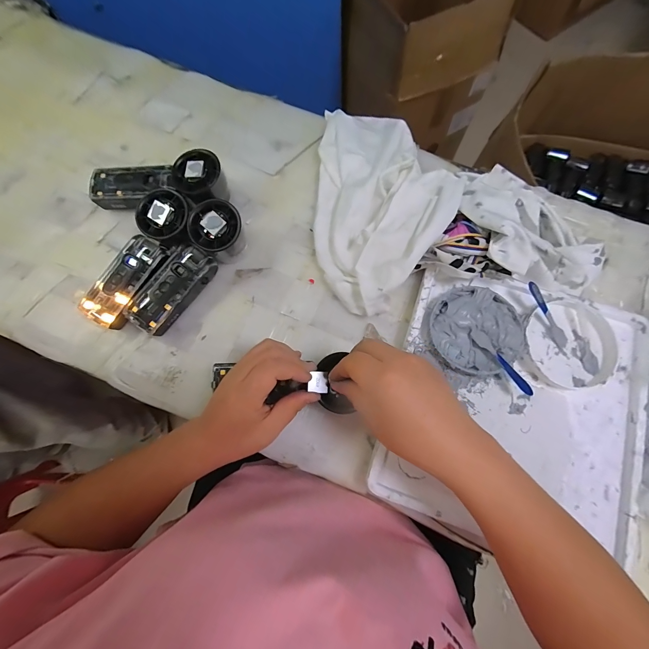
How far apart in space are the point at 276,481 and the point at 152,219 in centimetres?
31.2

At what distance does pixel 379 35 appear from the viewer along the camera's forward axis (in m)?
0.765

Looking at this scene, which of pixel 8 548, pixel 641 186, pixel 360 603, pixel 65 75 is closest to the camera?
pixel 360 603

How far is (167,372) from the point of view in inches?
13.73

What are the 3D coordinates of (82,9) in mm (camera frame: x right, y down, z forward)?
(-430, -558, 542)

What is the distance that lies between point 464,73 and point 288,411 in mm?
996

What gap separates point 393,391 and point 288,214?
0.283m

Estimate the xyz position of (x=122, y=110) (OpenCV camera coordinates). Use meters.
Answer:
(-0.290, -0.307, 0.440)

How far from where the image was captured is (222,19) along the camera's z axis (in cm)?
64.4

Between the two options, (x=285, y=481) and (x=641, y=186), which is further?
(x=641, y=186)

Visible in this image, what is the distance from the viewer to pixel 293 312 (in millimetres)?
372

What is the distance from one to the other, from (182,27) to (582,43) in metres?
1.657

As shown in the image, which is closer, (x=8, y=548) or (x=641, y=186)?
(x=8, y=548)

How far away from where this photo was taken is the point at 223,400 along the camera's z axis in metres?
0.256

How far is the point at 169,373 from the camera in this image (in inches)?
13.71

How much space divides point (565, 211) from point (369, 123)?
0.964ft

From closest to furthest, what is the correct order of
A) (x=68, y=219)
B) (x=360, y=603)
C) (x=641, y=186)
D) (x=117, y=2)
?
(x=360, y=603), (x=68, y=219), (x=117, y=2), (x=641, y=186)

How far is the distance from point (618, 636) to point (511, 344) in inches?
8.87

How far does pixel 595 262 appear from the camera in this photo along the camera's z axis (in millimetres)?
355

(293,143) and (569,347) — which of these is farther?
(293,143)

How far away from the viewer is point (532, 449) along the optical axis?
0.317 meters

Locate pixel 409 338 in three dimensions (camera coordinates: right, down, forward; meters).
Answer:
(0.095, 0.015, 0.341)

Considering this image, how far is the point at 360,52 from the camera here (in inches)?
33.93
